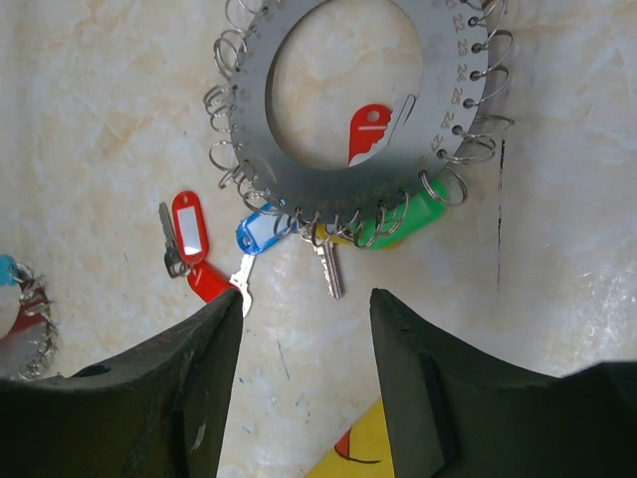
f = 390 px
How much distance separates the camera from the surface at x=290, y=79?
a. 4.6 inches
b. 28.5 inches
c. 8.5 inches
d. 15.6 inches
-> c. 8.5 inches
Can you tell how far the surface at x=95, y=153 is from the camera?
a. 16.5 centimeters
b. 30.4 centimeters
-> b. 30.4 centimeters
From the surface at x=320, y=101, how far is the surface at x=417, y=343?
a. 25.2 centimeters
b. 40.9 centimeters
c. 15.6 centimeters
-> c. 15.6 centimeters
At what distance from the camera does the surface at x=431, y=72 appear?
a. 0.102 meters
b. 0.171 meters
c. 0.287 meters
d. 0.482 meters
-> b. 0.171 meters
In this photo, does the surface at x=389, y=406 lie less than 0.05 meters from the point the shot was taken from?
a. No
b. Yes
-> a. No
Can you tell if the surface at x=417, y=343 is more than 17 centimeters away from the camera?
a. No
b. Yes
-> a. No
